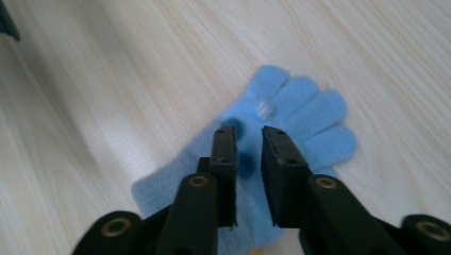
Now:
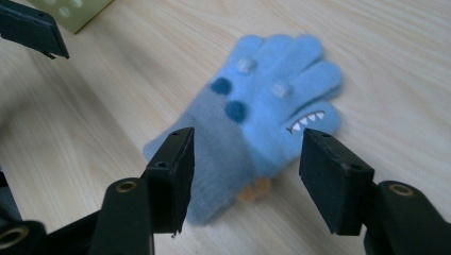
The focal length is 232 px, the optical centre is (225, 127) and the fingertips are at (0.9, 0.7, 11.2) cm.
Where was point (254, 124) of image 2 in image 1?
[258, 178]
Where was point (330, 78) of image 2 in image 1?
[345, 150]
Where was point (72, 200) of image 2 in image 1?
[28, 204]
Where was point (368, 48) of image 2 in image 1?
[386, 119]
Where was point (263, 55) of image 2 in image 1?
[284, 102]
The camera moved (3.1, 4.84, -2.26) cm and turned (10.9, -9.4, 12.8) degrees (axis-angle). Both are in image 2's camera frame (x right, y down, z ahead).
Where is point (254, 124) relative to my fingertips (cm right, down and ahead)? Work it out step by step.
In image 1: (258, 178)
Lens distortion: small
Without the rotation = (258, 178) rotated by (-10.9, 9.4, -12.8) degrees = (318, 216)
Shift in y = 216 - 124 = 92 px
Pixels from centre = 216 - 127 = 89 px
Depth = (focal length * move down - pixels from centre * move ahead) / shift = (232 * 4.84 - 89 * (-2.26)) / 92 = (1122.88 - (-201.14)) / 92 = 1324.02 / 92 = 14.4 cm
Right of the camera = (x - centre x) * depth / focal length = (254 - 225) * 14.4 / 232 = 1.8 cm
Down from the camera = (y - centre y) * depth / focal length = (124 - 127) * 14.4 / 232 = -0.2 cm
From the fingertips = (right, down, depth) - fingertips = (1.8, -0.2, 14.4) - (0.9, 0.7, 11.2) = (0.9, -0.9, 3.2) cm
Is that point where the fingertips would close? no
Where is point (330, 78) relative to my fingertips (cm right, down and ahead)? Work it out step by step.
In image 1: (345, 150)
Lens distortion: small
Without the rotation = (345, 150) rotated by (-10.9, 9.4, -12.8) degrees = (410, 165)
Shift in y = 165 - 78 = 87 px
Pixels from centre = 165 - 127 = 38 px
Depth = (focal length * move down - pixels from centre * move ahead) / shift = (232 * 4.84 - 38 * (-2.26)) / 87 = (1122.88 - (-85.88)) / 87 = 1208.76 / 87 = 13.9 cm
Right of the camera = (x - centre x) * depth / focal length = (330 - 225) * 13.9 / 232 = 6.3 cm
Down from the camera = (y - centre y) * depth / focal length = (78 - 127) * 13.9 / 232 = -2.9 cm
From the fingertips = (right, down, depth) - fingertips = (6.3, -2.9, 13.9) - (0.9, 0.7, 11.2) = (5.4, -3.6, 2.7) cm
Is that point where the fingertips would close? no
